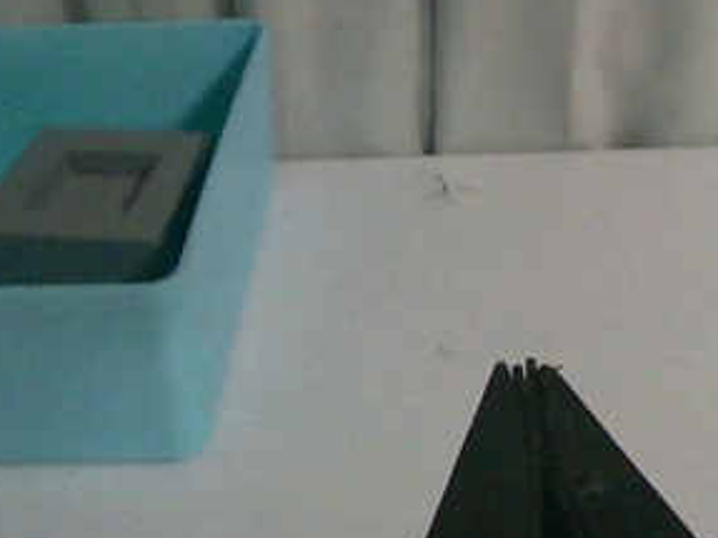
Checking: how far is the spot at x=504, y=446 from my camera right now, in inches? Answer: 3.4 in.
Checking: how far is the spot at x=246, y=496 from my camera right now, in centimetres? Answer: 42.0 cm.
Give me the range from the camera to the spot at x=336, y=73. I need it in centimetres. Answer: 58.0 cm.
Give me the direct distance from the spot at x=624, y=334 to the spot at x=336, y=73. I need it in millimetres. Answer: 226 mm.
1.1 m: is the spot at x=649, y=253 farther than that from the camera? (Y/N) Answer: N.
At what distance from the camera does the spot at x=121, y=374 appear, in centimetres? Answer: 39.4 cm.
